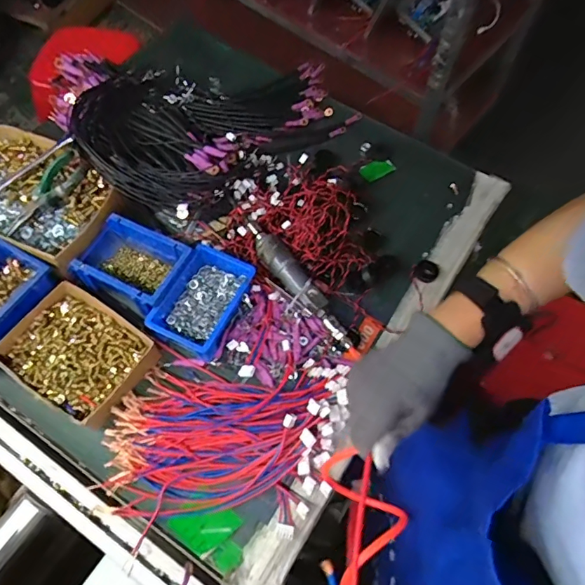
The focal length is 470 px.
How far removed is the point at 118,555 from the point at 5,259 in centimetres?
43.4

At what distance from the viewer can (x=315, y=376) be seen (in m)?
0.652

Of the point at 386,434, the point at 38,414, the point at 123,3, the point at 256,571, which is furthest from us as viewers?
the point at 123,3

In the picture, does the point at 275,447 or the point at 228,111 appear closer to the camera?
the point at 275,447

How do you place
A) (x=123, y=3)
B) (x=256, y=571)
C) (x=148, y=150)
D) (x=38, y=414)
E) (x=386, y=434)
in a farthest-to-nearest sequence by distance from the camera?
(x=123, y=3) > (x=148, y=150) > (x=38, y=414) > (x=256, y=571) > (x=386, y=434)

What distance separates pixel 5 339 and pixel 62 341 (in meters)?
0.075

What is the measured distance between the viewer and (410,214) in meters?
0.811

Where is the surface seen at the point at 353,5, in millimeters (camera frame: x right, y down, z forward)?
(180, -849, 1370)

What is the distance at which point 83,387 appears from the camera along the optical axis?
609 mm

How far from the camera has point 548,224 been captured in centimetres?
40.9

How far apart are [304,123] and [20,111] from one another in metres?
1.531

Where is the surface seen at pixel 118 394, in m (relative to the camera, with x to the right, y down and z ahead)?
(-0.225, 0.132, 0.615)

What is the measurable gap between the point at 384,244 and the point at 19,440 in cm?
60.2

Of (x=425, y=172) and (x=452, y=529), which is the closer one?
(x=452, y=529)

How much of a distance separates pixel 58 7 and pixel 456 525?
2361 millimetres

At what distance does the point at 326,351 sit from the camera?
672 millimetres

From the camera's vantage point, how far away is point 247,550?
56.3cm

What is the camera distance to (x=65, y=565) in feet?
2.495

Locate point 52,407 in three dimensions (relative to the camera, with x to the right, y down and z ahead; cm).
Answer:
(-30.1, 14.4, 59.8)

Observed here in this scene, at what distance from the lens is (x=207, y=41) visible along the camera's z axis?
37.76 inches

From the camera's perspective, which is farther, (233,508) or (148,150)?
(148,150)

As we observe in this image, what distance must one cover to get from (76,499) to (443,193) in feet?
2.406

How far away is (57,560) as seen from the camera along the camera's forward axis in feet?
2.481
